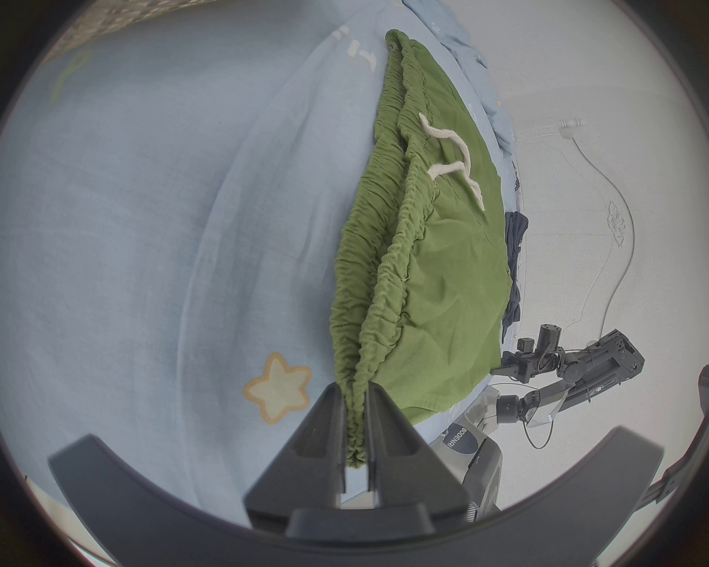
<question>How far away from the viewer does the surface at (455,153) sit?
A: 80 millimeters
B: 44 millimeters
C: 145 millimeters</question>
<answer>C</answer>
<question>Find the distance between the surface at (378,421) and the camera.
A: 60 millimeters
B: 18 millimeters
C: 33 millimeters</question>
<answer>A</answer>
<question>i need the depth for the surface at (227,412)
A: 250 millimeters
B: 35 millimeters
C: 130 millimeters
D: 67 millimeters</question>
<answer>D</answer>
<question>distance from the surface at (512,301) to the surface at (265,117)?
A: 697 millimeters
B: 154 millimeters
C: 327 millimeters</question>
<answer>A</answer>
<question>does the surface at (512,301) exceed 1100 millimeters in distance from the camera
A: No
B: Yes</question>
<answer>A</answer>
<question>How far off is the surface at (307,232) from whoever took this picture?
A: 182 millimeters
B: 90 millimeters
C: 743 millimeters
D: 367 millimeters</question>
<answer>B</answer>
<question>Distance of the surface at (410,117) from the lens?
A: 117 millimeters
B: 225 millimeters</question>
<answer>A</answer>
